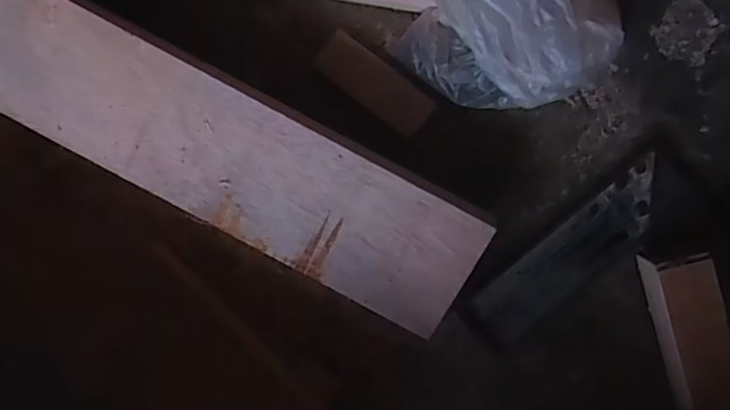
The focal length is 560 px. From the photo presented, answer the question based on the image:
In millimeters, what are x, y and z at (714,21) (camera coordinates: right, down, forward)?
(209, -110, 334)

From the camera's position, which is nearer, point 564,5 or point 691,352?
point 564,5

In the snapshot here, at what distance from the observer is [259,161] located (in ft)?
1.037

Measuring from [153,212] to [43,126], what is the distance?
0.081m

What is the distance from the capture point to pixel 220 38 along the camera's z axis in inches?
13.49

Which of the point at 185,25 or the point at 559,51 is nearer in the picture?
the point at 559,51

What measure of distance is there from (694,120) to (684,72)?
29 millimetres

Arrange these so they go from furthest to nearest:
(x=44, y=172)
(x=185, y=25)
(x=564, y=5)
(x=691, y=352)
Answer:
(x=44, y=172), (x=185, y=25), (x=691, y=352), (x=564, y=5)

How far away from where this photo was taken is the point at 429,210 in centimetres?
31.0

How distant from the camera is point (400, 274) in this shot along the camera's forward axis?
321 millimetres

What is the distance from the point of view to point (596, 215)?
33.6 centimetres

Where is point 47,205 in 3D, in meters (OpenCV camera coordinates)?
(-0.220, 0.000, 0.386)

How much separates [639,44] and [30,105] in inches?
14.35

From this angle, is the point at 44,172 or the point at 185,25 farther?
the point at 44,172

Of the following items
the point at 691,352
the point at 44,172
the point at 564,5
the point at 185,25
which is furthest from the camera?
the point at 44,172

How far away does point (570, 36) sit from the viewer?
26.8cm

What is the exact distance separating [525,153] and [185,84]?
0.206 metres

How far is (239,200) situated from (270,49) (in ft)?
0.323

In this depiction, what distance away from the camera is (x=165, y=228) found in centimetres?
36.7

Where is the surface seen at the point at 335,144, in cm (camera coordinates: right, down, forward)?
(-1.6, -3.3, 30.8)

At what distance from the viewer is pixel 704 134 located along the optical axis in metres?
0.335

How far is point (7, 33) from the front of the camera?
1.046ft

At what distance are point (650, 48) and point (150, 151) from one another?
0.305 m
